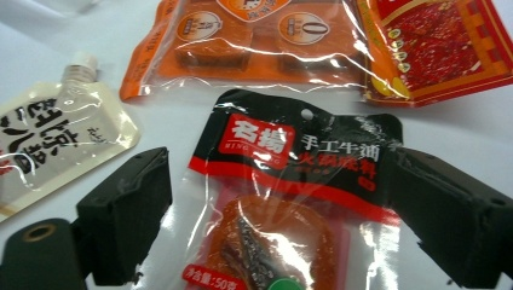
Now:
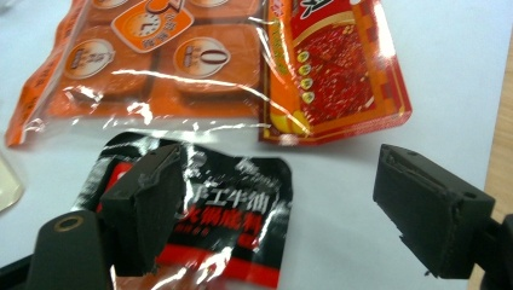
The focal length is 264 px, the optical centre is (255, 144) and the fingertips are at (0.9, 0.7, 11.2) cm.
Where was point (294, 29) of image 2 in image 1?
[382, 11]
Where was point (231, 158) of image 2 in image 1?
[336, 116]
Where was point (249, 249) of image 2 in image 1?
[368, 189]
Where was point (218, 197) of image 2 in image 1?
[329, 146]
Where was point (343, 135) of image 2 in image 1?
[448, 96]
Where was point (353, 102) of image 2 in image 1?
[457, 67]
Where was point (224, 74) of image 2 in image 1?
[325, 42]
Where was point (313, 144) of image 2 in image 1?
[415, 106]
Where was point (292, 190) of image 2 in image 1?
[402, 142]
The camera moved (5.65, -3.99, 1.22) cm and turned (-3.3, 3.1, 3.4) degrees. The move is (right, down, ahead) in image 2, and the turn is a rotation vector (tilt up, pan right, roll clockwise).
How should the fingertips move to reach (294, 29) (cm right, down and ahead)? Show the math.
Same point in image 1: (382, 11)
Lens distortion: small
Without the rotation = (382, 11) rotated by (3.3, -3.1, -3.4) degrees = (360, -12)
Disparity in x = 360 - 294 = 66 px
Pixels from centre = 360 - 255 = 105 px
Depth = (focal length · move right - pixels from centre · move ahead) / disparity = (264 · 5.65 - 105 · 1.22) / 66 = (1491.6 - 128.1) / 66 = 1363.5 / 66 = 20.7 cm
Right of the camera = (x - centre x) · depth / focal length = (294 - 255) · 20.7 / 264 = 3.1 cm
Down from the camera = (y - centre y) · depth / focal length = (29 - 144) · 20.7 / 264 = -9.0 cm
Offset = (right, down, depth) - fingertips = (3.1, -9.0, 20.7) - (0.9, 0.7, 11.2) = (2.2, -9.7, 9.5) cm
Between the fingers? no
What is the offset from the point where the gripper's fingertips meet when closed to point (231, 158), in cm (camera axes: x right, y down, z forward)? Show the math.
Same point in image 1: (336, 116)
Lens distortion: small
Without the rotation = (336, 116) rotated by (3.3, -3.1, -3.4) degrees = (319, 97)
Disparity in x = 319 - 231 = 88 px
Pixels from centre = 319 - 255 = 64 px
Depth = (focal length · move right - pixels from centre · move ahead) / disparity = (264 · 5.65 - 64 · 1.22) / 88 = (1491.6 - 78.08) / 88 = 1413.52 / 88 = 16.1 cm
Right of the camera = (x - centre x) · depth / focal length = (231 - 255) · 16.1 / 264 = -1.5 cm
Down from the camera = (y - centre y) · depth / focal length = (158 - 144) · 16.1 / 264 = 0.9 cm
Offset = (right, down, depth) - fingertips = (-1.5, 0.9, 16.1) - (0.9, 0.7, 11.2) = (-2.4, 0.2, 4.9) cm
Between the fingers? no
